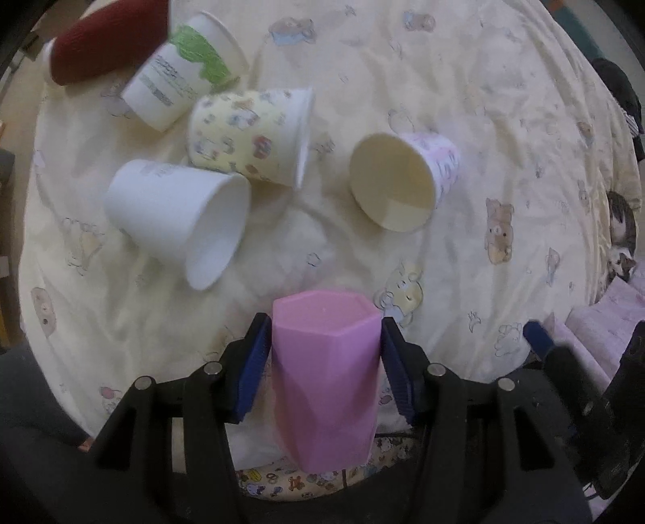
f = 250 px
Please tell me the depth of the cream cartoon bedspread seen at (464, 121) as seen from the camera.
A: 0.205 m
B: 0.379 m
Answer: A: 0.205 m
which is deeper the pink faceted cup seen at (325, 375) or point (231, 333)
A: the pink faceted cup seen at (325, 375)
B: point (231, 333)
Answer: B: point (231, 333)
Quick one: depth of point (192, 197)?
A: 0.038 m
B: 0.062 m
C: 0.101 m
Answer: C: 0.101 m
In terms of distance to the camera, which is greater: point (437, 140) or point (489, 98)?
A: point (437, 140)
B: point (489, 98)
Answer: B: point (489, 98)
Range to point (188, 171)?
A: 0.054 m
B: 0.026 m
C: 0.113 m
D: 0.012 m
Answer: C: 0.113 m
Work out how far point (174, 348) is from the camera's viewpoint.
A: 0.276 m
B: 0.140 m
C: 0.197 m
Answer: B: 0.140 m
